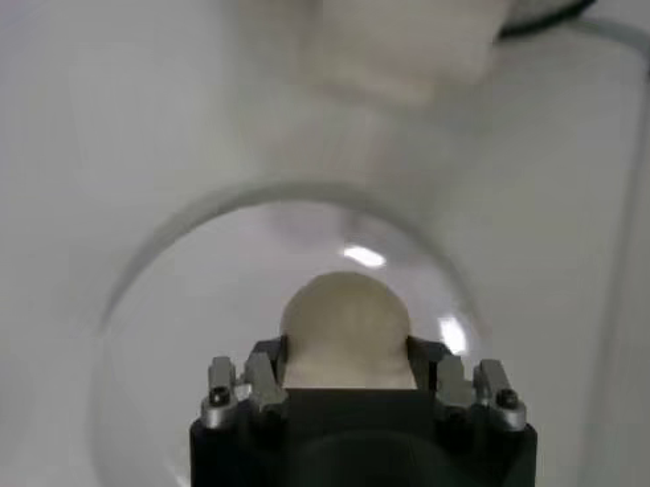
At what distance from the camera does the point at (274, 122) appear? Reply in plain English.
Looks like 37.6 centimeters.
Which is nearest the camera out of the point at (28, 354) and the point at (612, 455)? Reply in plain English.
The point at (28, 354) is the nearer one.
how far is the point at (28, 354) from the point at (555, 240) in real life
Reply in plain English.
approx 48.3 centimeters
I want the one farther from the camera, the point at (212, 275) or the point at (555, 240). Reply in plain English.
I think the point at (555, 240).
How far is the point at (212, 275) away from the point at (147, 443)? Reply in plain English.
Looks like 14.6 centimeters.
